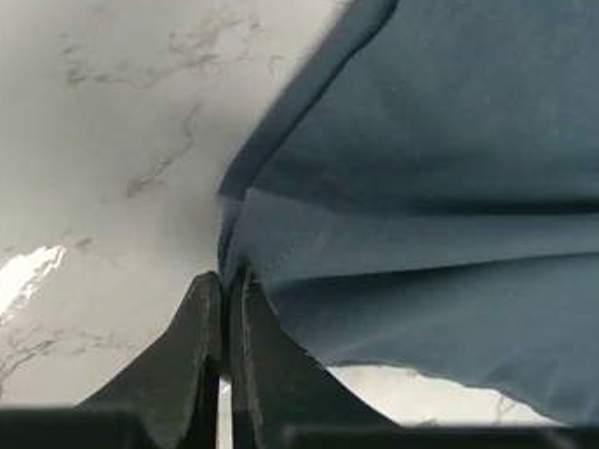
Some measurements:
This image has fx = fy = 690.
Need to know if the point at (x=417, y=147) is further from the camera than the point at (x=119, y=108). True or false?
Answer: true
Locate the slate blue-grey cotton t-shirt with one point.
Answer: (x=538, y=134)
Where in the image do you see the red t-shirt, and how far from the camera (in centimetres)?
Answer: I can't find the red t-shirt in this picture.
